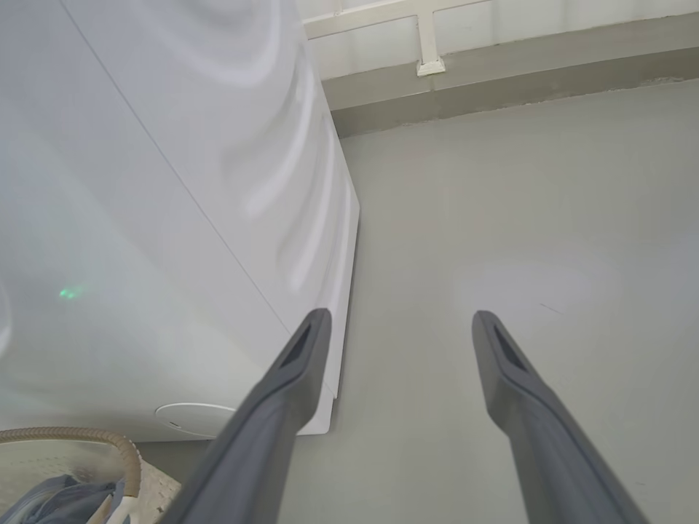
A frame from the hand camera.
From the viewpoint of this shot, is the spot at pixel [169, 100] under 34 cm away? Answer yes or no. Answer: Yes
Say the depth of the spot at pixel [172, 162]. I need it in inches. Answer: 7.9 in
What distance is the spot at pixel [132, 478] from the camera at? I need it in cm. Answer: 28.4 cm
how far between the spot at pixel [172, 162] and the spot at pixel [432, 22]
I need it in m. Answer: 0.774 m
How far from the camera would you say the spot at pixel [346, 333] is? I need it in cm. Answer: 47.8 cm
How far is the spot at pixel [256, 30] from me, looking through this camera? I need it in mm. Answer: 321 mm
